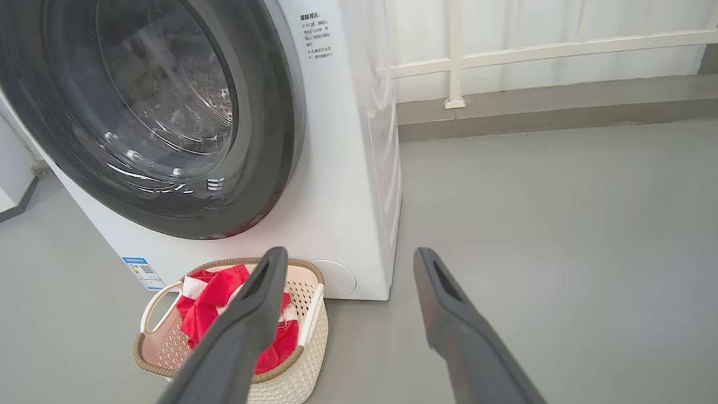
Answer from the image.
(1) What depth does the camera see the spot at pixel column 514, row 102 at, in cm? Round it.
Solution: 121 cm
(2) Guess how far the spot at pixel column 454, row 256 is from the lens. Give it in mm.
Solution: 716 mm
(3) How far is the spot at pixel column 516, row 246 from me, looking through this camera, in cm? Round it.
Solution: 71 cm
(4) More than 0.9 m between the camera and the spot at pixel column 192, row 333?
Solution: no
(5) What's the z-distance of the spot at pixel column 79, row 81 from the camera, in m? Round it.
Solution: 0.47 m
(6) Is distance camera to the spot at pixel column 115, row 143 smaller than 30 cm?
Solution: no
